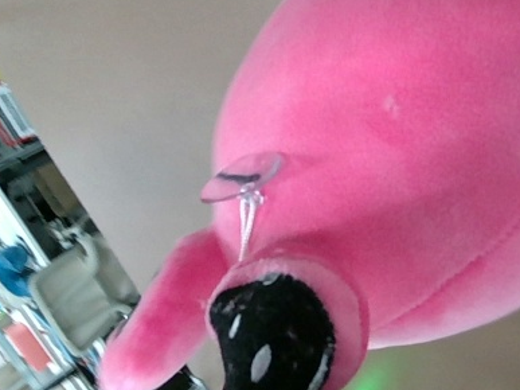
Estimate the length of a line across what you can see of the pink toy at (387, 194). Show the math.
True size ≈ 12.2 cm
Edge pixels: (261, 33), (486, 321)
Size in the image = √((486 − 261)² + (321 − 33)²) = 365 px
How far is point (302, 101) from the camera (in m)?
0.15
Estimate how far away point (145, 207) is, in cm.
109.0
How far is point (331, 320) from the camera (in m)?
0.12
